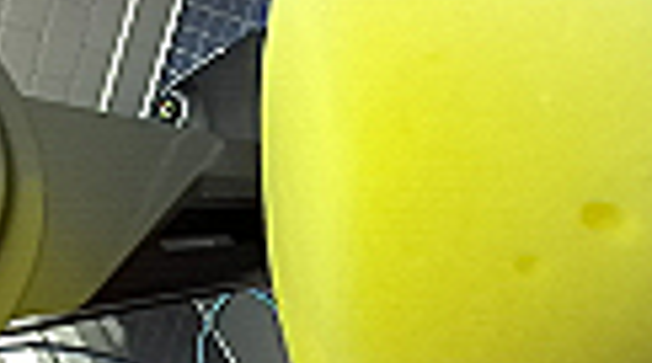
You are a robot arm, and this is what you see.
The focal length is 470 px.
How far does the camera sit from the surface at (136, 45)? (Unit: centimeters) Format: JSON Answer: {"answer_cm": 117.8}
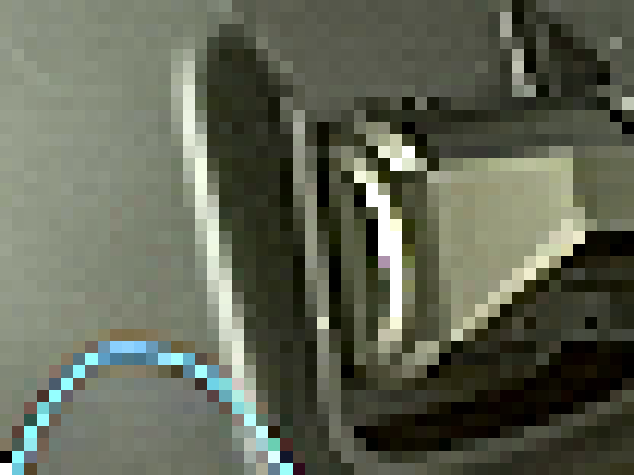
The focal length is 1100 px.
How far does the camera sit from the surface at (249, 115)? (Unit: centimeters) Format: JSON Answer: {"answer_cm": 51.2}
